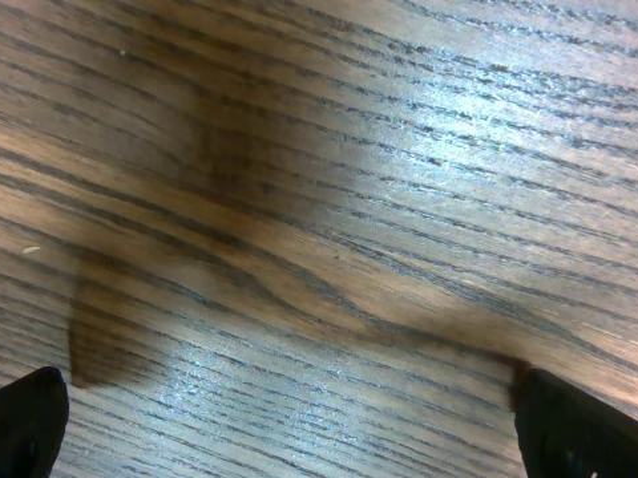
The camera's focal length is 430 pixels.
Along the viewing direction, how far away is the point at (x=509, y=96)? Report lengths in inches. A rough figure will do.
3 inches.
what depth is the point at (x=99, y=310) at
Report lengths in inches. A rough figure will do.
4 inches.
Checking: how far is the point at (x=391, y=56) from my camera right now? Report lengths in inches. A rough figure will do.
3 inches.
